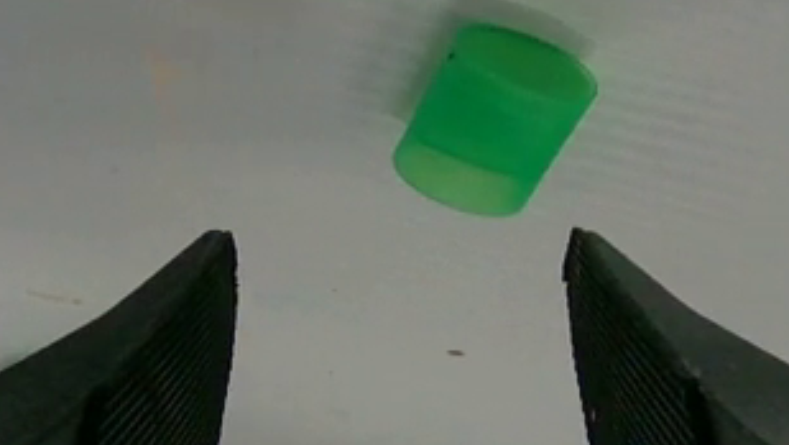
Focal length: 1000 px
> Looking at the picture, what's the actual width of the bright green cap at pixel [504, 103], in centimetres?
2.5
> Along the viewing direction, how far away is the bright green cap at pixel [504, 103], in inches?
6.4
